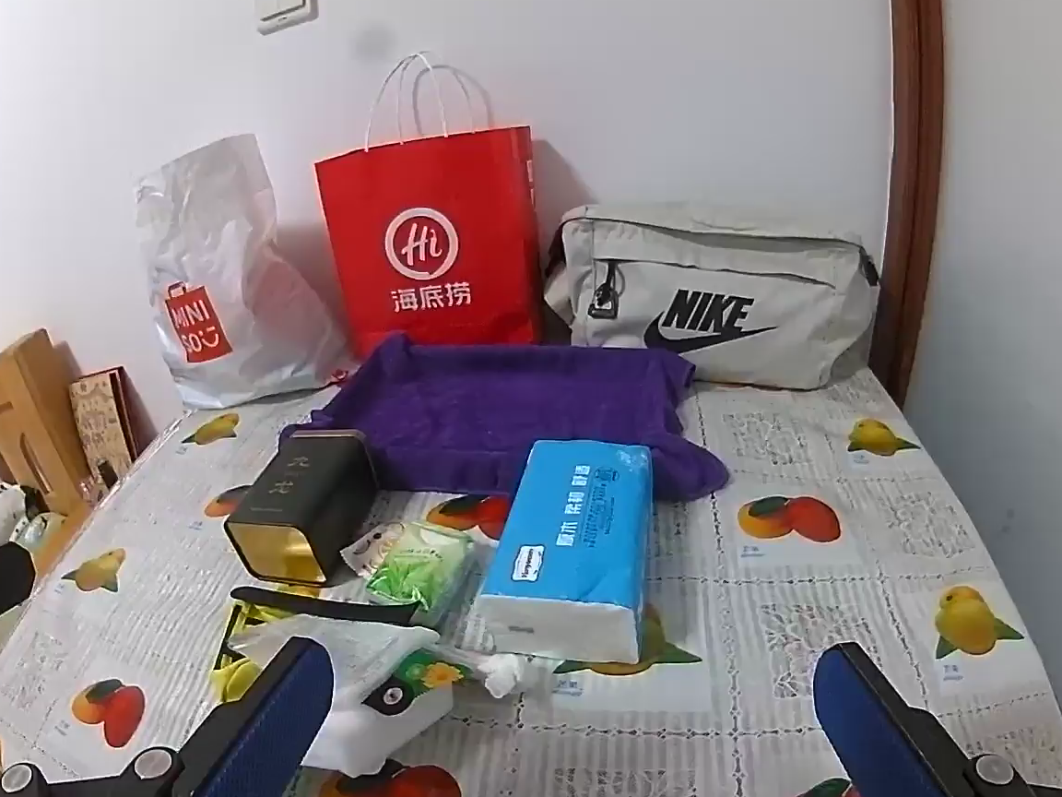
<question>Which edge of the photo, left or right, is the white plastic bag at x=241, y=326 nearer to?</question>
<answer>Left</answer>
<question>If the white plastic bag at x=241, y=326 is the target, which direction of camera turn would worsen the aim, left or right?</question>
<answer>Right</answer>
